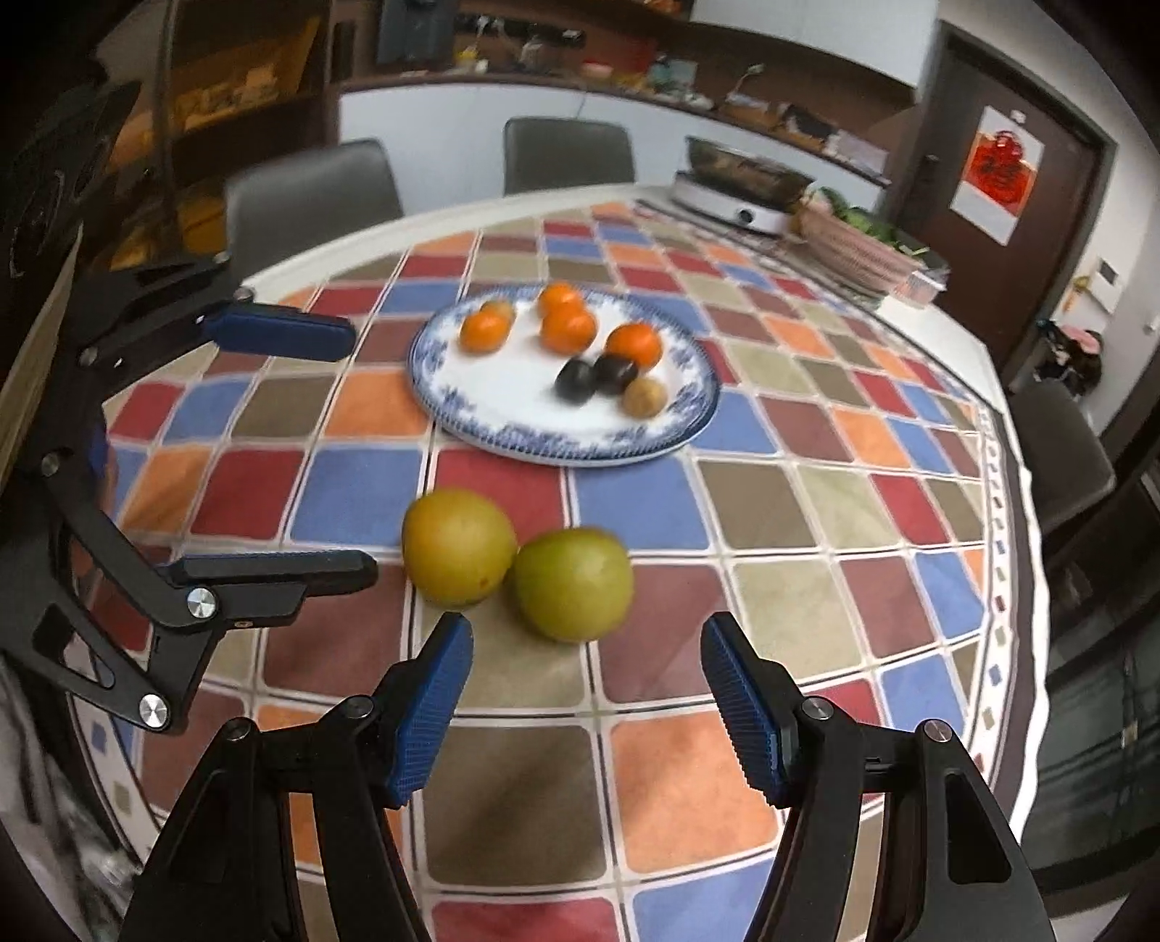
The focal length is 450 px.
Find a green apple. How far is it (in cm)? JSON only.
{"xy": [573, 582], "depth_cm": 15.9}
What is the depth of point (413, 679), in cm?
8.8
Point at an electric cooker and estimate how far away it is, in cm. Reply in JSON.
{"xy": [739, 190], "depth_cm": 62.8}
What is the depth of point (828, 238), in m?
0.558
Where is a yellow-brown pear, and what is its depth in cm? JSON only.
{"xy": [457, 545], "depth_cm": 16.1}
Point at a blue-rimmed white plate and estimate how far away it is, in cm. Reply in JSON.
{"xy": [523, 416], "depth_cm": 26.6}
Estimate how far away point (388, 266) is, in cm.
39.3
